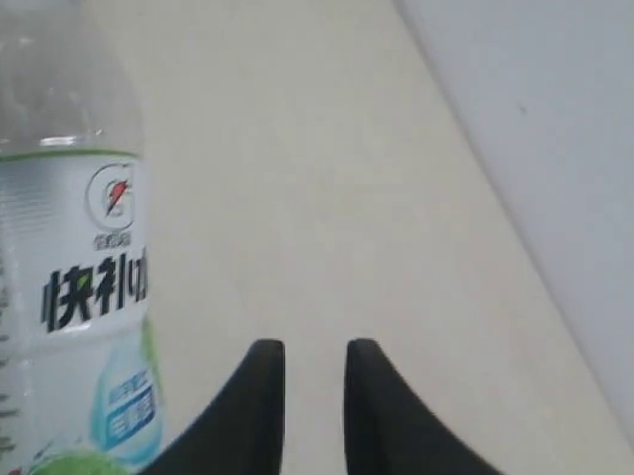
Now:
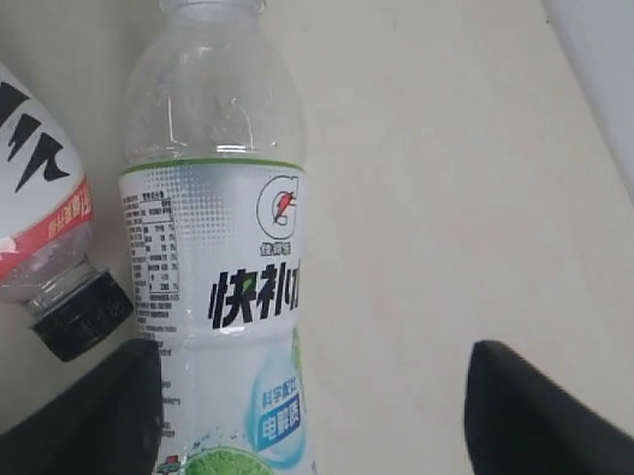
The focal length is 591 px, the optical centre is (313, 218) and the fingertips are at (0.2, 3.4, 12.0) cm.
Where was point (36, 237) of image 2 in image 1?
out of view
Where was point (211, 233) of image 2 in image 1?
[37, 232]
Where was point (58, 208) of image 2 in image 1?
out of view
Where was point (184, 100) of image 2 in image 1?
[2, 94]
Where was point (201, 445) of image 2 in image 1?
[44, 454]
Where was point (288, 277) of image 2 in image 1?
[130, 268]
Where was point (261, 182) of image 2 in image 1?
[89, 173]
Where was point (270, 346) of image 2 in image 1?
[115, 341]
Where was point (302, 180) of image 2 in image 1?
[138, 167]
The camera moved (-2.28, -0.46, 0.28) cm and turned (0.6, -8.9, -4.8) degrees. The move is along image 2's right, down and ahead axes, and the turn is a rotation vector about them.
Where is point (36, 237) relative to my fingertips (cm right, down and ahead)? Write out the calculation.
Match in image 1: out of view, so can't triangulate
Depth by eye ≈ 18.7 cm
Right of the camera = (x − centre x) × depth / focal length = (36 − 313) × 18.7 / 591 = -8.8 cm
Down from the camera = (y − centre y) × depth / focal length = (237 − 218) × 18.7 / 591 = 0.6 cm
Offset = (right, down, depth) − fingertips = (-8.8, 0.6, 18.7) − (0.2, 3.4, 12.0) = (-9.0, -2.8, 6.7) cm
Would closing now pinch that exact spot? no
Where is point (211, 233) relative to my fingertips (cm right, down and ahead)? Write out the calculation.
Match in image 1: (37, 232)
Lens distortion: small
Without the rotation = (37, 232) rotated by (-0.6, 8.9, 4.8) degrees = (141, 219)
Disparity in x = 141 − 211 = -70 px
Pixels from centre = 141 − 313 = -172 px
Depth = (focal length × move right − pixels from centre × move ahead) / disparity = (591 × (-2.28) − (-172) × 0.28) / (-70) = (-1347.48 − (-48.16)) / (-70) = -1299.32 / (-70) = 18.6 cm
Right of the camera = (x − centre x) × depth / focal length = (211 − 313) × 18.6 / 591 = -3.2 cm
Down from the camera = (y − centre y) × depth / focal length = (233 − 218) × 18.6 / 591 = 0.5 cm
Offset = (right, down, depth) − fingertips = (-3.2, 0.5, 18.6) − (0.2, 3.4, 12.0) = (-3.4, -2.9, 6.6) cm
Would closing now pinch that exact spot? no
